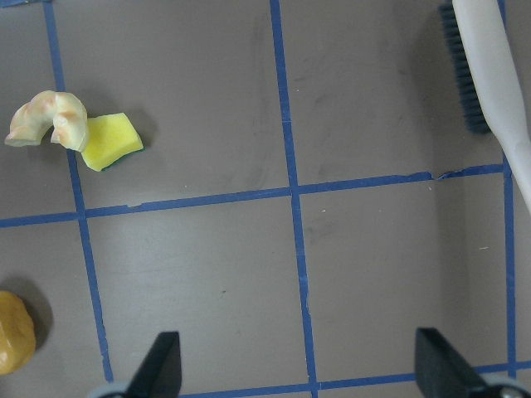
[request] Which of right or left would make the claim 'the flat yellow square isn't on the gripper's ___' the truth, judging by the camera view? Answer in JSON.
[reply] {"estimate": "right"}
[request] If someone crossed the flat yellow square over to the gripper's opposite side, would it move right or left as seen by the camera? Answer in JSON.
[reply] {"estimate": "right"}
